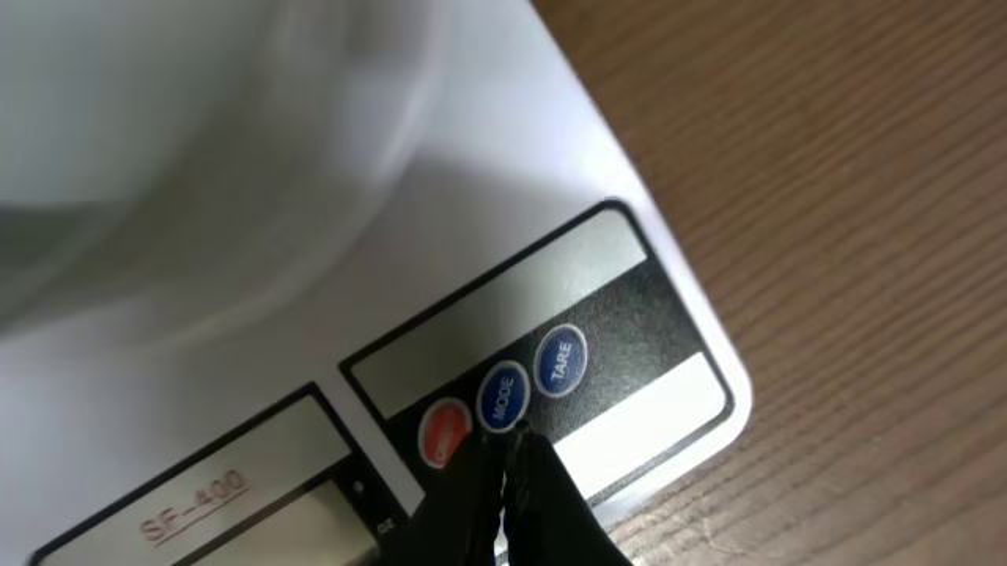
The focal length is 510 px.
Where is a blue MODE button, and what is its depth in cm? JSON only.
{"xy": [505, 390], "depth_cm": 10.8}
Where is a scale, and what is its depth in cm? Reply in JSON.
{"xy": [246, 448], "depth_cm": 10.4}
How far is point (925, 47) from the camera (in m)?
0.133
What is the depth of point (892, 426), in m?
0.130
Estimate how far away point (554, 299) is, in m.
0.107
